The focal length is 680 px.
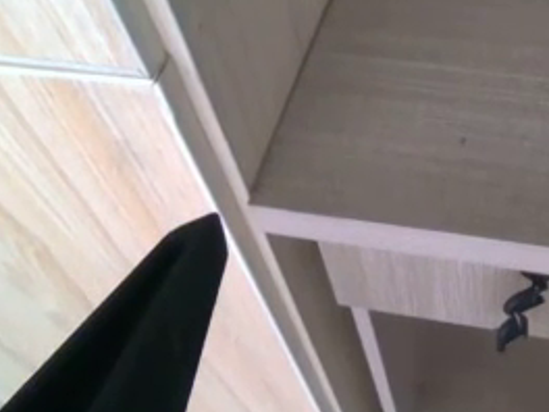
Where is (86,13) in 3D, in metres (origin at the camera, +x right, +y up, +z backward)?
(-0.075, 0.079, -0.309)

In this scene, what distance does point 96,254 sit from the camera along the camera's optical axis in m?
0.501

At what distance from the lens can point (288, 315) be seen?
536 millimetres

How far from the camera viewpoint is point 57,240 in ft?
1.637

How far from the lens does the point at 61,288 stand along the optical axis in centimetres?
56.8

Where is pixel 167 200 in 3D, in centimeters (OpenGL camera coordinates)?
(-6.0, 0.2, -41.6)

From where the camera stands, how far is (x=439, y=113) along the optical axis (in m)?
0.434

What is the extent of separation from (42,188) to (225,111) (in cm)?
13.3

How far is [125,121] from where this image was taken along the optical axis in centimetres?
36.5

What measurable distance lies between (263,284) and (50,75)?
0.668ft

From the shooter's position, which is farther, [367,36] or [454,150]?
[367,36]

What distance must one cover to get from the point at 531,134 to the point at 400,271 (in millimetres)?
127

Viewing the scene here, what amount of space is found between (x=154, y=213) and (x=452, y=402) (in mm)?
643

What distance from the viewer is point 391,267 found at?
454mm

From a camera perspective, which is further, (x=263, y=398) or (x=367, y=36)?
(x=263, y=398)

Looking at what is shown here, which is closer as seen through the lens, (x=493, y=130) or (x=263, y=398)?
(x=493, y=130)

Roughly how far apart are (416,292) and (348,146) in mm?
119

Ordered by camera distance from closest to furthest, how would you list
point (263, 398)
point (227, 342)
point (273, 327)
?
point (273, 327) < point (227, 342) < point (263, 398)

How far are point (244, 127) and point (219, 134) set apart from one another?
0.031 m

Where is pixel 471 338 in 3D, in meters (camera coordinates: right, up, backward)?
(0.293, -0.198, -0.961)

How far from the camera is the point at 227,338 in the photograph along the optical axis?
0.572m

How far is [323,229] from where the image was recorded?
0.419m

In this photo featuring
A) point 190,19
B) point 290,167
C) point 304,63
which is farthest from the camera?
point 304,63
